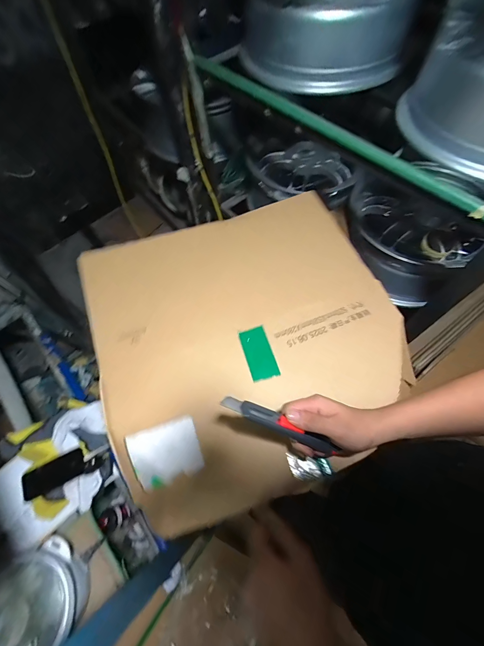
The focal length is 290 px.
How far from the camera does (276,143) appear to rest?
1137 mm

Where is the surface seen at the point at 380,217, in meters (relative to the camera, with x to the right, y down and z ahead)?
(0.456, -0.347, 0.938)

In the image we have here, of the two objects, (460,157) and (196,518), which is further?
(460,157)

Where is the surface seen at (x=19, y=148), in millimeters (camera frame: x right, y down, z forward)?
(-1373, -1074, 1760)

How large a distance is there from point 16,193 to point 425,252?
2.464 meters

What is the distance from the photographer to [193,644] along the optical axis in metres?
1.085

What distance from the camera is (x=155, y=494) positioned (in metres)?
0.405

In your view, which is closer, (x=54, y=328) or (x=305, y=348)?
(x=305, y=348)

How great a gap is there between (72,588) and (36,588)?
109mm

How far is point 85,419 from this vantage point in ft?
2.754

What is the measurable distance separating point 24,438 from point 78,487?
0.710 feet

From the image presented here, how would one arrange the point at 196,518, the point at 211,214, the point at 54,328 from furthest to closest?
the point at 211,214 → the point at 54,328 → the point at 196,518

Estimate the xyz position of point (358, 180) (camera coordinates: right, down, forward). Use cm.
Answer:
(38.1, -46.5, 93.4)

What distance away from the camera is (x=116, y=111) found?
1.761m

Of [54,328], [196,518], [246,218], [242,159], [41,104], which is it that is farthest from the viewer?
[41,104]

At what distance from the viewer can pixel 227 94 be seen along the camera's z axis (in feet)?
3.409

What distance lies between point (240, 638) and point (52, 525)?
95.7 cm

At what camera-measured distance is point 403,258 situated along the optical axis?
82.8 centimetres

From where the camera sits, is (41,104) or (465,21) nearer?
(465,21)

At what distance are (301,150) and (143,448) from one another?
114.2 cm

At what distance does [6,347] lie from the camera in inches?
58.77

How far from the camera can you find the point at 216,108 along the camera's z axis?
116.7 cm

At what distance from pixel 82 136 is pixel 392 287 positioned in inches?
81.35
